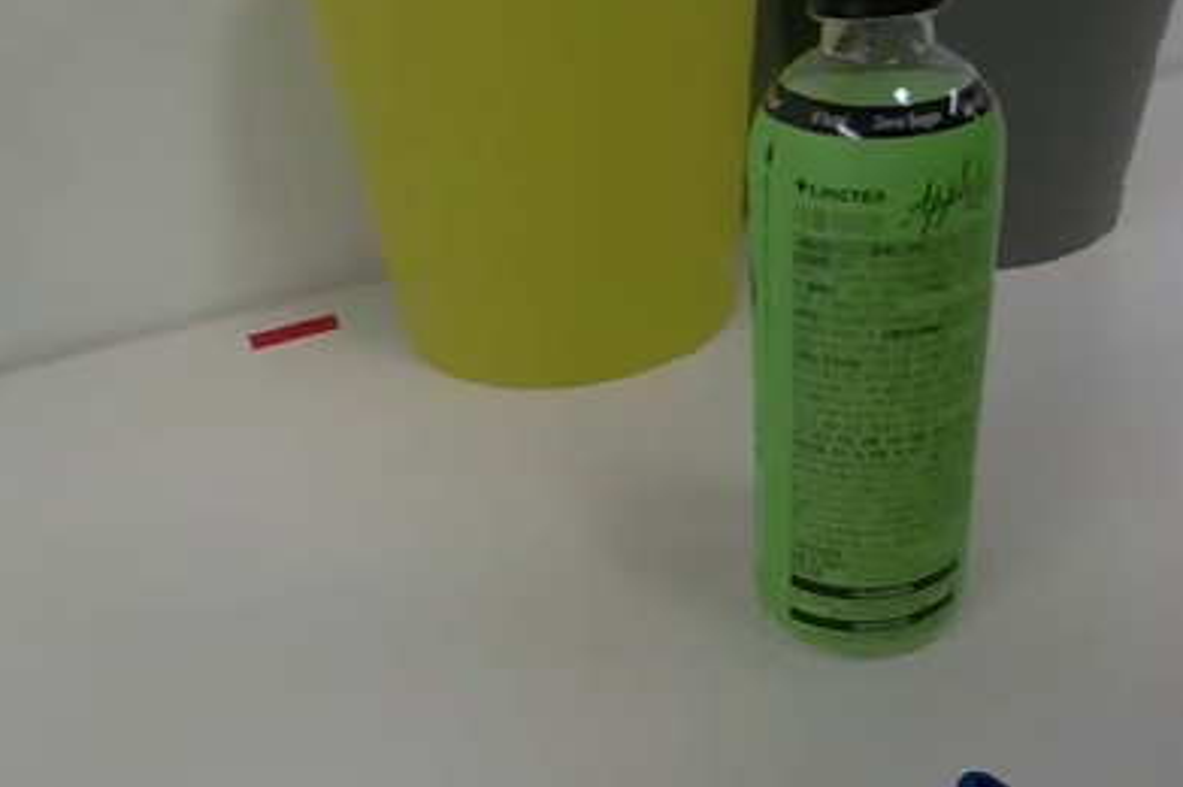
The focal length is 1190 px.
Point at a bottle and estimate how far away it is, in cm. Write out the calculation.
Position in the image: (875, 183)
Endpoints: (754, 276), (990, 276)
Size in pixels = 990 - 754 = 236 px
Physical size ~ 5.9 cm
Distance = focal length * physical size / size in pixels = 1190 * 5.9 / 236 = 29.8 cm
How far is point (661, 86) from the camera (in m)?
0.451
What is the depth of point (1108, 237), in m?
0.576
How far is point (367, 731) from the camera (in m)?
0.361
